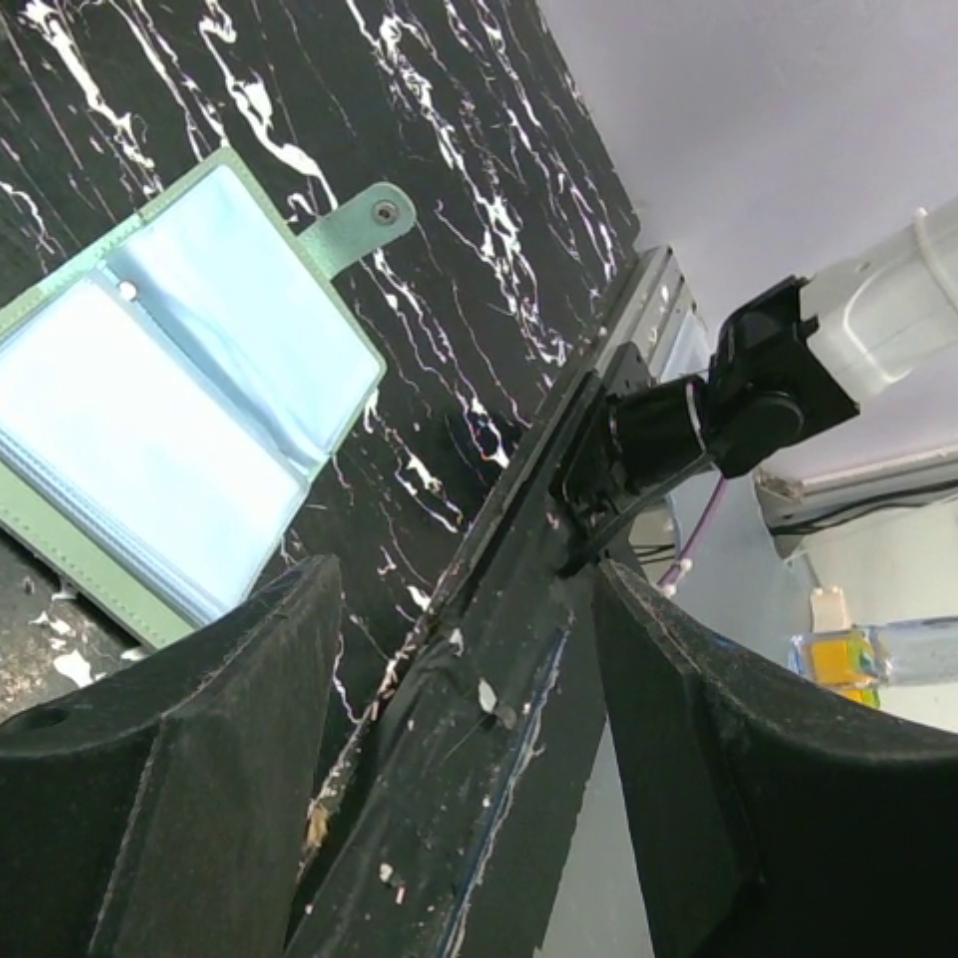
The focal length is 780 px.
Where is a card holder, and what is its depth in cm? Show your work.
Position in the image: (152, 410)
Edges: (78, 256), (326, 463)
Apparent size = sqrt((326 - 78)^2 + (463 - 256)^2) = 323 px
Real size ≈ 10.1 cm
Depth = focal length * real size / apparent size = 780 * 10.1 / 323 = 24.4 cm
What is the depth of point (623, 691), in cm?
12.0
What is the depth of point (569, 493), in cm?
44.2
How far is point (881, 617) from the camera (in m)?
2.85
